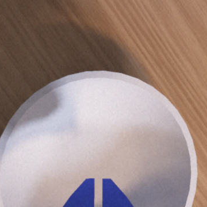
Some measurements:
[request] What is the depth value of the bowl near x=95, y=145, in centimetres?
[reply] Roughly 16.0 centimetres from the viewpoint.
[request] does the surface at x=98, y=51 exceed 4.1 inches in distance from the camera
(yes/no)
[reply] Yes.
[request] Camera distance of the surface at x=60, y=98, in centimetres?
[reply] 14.2 centimetres or so.
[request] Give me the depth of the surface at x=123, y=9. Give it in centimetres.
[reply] It's 16.9 centimetres away.
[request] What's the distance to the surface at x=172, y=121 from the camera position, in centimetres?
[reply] Around 14.5 centimetres.
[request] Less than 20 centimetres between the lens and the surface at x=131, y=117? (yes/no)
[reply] Yes.
